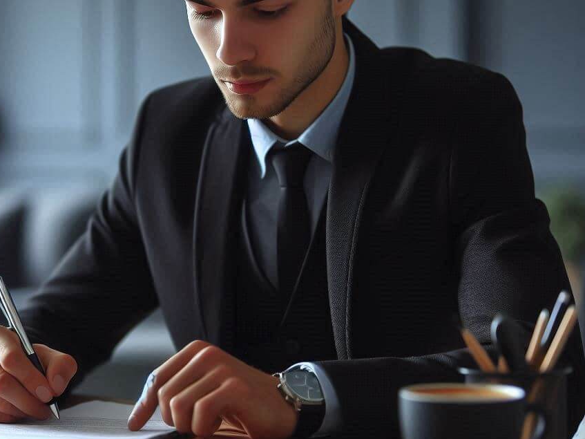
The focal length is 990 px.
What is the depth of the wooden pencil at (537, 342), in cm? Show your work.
Edge pixels: (543, 310), (531, 366)
True size across the line of sight ≈ 4.8 cm
Size in the image = √((543 - 531)² + (366 - 310)²) = 57 px
Depth = focal length × true size / size in the image = 990 × 4.8 / 57 = 83.4 cm
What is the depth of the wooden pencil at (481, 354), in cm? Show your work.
Edge pixels: (462, 330), (492, 373)
True size across the line of sight ≈ 4.4 cm
Size in the image = √((492 - 462)² + (373 - 330)²) = 52 px
Depth = focal length × true size / size in the image = 990 × 4.4 / 52 = 83.8 cm
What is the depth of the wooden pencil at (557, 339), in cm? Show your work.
Edge pixels: (574, 306), (543, 373)
True size across the line of sight ≈ 6.0 cm
Size in the image = √((574 - 543)² + (373 - 306)²) = 74 px
Depth = focal length × true size / size in the image = 990 × 6.0 / 74 = 80.3 cm
